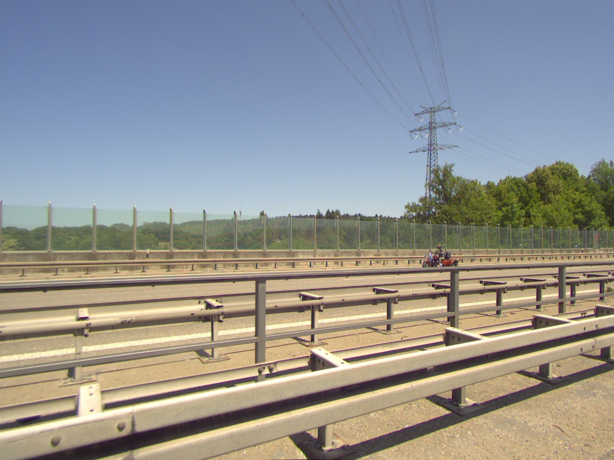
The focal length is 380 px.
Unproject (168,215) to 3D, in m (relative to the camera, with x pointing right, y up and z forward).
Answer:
(-8.24, 0.82, 22.47)

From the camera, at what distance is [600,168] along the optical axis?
191 ft

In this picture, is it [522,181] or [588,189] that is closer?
[588,189]

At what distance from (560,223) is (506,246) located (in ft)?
61.5

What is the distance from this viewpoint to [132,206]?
2156cm

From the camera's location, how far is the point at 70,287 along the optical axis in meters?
13.2

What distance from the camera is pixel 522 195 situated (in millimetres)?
64972

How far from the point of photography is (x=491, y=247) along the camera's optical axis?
1496 inches

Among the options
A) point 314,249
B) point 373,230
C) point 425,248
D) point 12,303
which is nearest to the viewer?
point 12,303

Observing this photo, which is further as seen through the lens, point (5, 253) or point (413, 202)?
point (413, 202)

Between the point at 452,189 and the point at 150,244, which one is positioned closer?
the point at 150,244

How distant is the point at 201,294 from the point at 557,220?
53684 millimetres

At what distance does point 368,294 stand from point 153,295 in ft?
24.9

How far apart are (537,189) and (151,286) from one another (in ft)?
239

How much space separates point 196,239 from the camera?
76.9 feet

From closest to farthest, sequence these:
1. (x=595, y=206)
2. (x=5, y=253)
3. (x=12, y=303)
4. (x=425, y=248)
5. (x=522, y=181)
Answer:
(x=12, y=303), (x=5, y=253), (x=425, y=248), (x=595, y=206), (x=522, y=181)

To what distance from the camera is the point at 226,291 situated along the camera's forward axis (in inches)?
459

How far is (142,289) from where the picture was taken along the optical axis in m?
12.5

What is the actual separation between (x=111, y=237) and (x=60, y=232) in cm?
239

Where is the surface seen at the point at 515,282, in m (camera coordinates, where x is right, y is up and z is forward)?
(3.96, -0.96, 7.16)

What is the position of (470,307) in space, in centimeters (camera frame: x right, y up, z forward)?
(334, -152, 768)

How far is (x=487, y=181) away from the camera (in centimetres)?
7875

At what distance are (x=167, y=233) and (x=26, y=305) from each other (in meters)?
13.7
